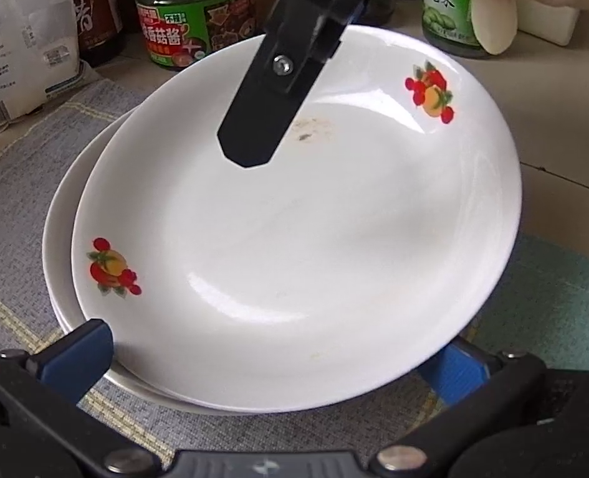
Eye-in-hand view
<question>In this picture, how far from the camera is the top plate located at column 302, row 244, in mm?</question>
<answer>Close to 178 millimetres.</answer>
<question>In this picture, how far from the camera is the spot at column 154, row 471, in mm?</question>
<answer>Close to 61 millimetres.</answer>
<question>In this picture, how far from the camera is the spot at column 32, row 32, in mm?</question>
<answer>Close to 285 millimetres.</answer>
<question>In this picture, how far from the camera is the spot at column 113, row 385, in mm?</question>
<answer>Close to 182 millimetres.</answer>
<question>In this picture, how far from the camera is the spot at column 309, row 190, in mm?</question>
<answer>Close to 193 millimetres.</answer>
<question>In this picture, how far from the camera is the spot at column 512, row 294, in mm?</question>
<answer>Close to 201 millimetres.</answer>
